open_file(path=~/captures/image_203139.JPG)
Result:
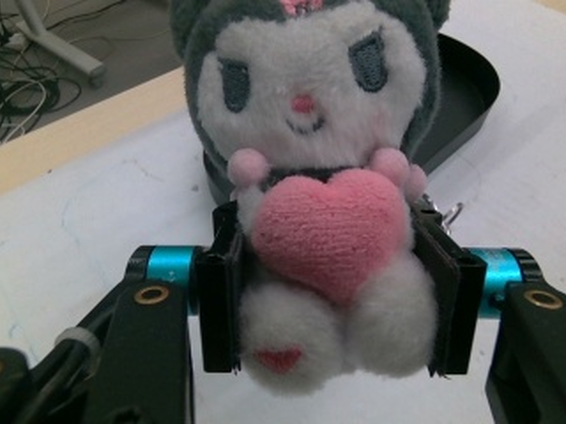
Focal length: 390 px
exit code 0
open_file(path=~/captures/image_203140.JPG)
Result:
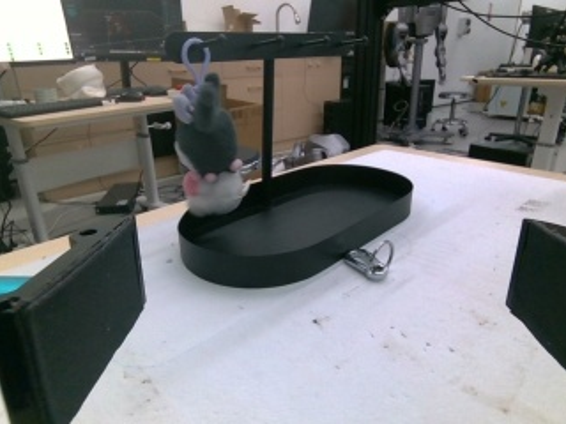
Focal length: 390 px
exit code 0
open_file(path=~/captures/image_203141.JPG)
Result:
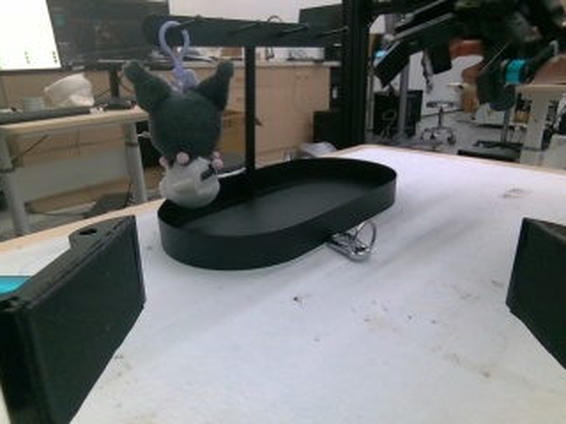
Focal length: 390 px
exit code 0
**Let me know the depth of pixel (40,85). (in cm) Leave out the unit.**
206.1

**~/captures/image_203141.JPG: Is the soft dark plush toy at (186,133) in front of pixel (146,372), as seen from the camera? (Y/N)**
N.

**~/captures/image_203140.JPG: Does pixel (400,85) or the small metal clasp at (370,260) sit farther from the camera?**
pixel (400,85)

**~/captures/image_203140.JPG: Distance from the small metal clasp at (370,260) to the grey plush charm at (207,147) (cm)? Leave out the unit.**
17.3

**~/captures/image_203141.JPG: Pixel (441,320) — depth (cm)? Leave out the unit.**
23.7

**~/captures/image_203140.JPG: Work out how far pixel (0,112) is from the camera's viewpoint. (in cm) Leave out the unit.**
123.8

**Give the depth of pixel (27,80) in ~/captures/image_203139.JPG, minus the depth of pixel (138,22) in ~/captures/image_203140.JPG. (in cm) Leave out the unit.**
-35.1

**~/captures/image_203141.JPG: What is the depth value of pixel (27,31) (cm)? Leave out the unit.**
143.2

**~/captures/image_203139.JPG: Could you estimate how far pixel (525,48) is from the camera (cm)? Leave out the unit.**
43.2

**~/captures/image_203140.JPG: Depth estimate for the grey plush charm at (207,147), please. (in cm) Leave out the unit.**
33.5

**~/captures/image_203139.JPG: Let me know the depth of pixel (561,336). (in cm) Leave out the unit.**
6.0

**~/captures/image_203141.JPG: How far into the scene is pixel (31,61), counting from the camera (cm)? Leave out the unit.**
146.2

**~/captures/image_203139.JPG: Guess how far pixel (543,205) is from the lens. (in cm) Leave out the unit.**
29.8

